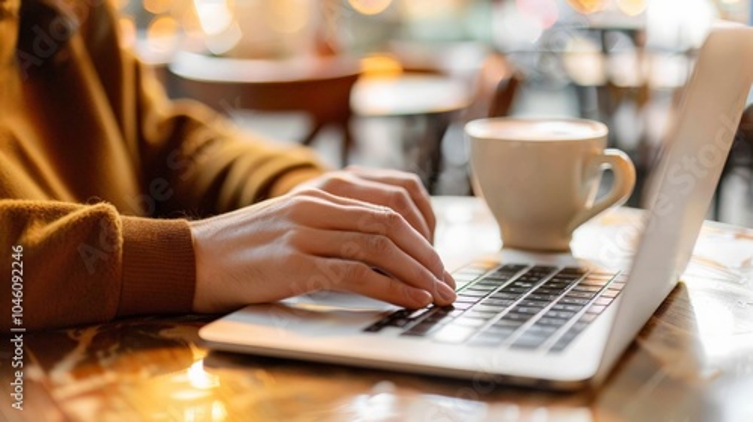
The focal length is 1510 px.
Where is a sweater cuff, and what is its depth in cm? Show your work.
Pixel: (157, 267)
Endpoints: (155, 312), (158, 220)
Span in pixels = √((158 − 155)² + (312 − 220)²) = 92 px
Physical span ≈ 6.4 cm
Distance from the camera = focal length × physical span ÷ span in pixels = 1510 × 6.4 ÷ 92 = 105.0 cm
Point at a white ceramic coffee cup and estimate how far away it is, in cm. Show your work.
Pixel: (544, 177)
Endpoints: (472, 166), (631, 189)
Span in pixels = √((631 − 472)² + (189 − 166)²) = 161 px
Physical span ≈ 12.9 cm
Distance from the camera = focal length × physical span ÷ span in pixels = 1510 × 12.9 ÷ 161 = 121.0 cm
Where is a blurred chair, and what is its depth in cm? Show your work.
Pixel: (274, 88)
Endpoints: (169, 68), (350, 100)
Span in pixels = √((350 − 169)² + (100 − 68)²) = 184 px
Physical span ≈ 39.5 cm
Distance from the camera = focal length × physical span ÷ span in pixels = 1510 × 39.5 ÷ 184 = 324.2 cm
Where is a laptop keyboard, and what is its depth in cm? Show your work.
Pixel: (512, 308)
Endpoints: (365, 329), (618, 293)
Span in pixels = √((618 − 365)² + (329 − 293)²) = 256 px
Physical span ≈ 17.2 cm
Distance from the camera = focal length × physical span ÷ span in pixels = 1510 × 17.2 ÷ 256 = 101.5 cm
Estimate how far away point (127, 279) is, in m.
1.048
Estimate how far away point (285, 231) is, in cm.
106.6
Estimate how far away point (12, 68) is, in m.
1.300
